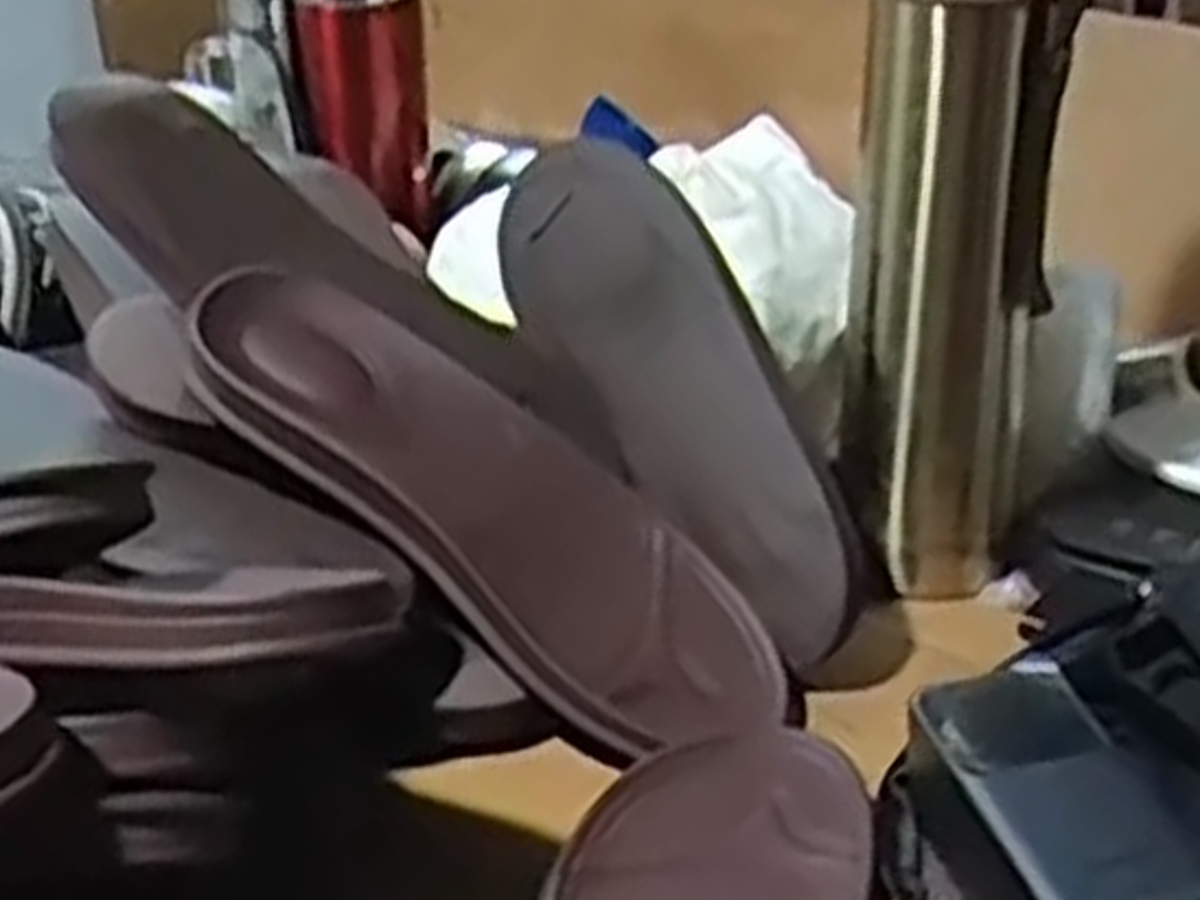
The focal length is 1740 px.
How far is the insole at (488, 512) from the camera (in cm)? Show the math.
Opposite edges: (223, 274), (742, 735)
Actual span ≈ 26.0 cm
Span in the image = √((742 − 223)² + (735 − 274)²) = 694 px
Distance = focal length × actual span / span in the image = 1740 × 26.0 / 694 = 65.2 cm
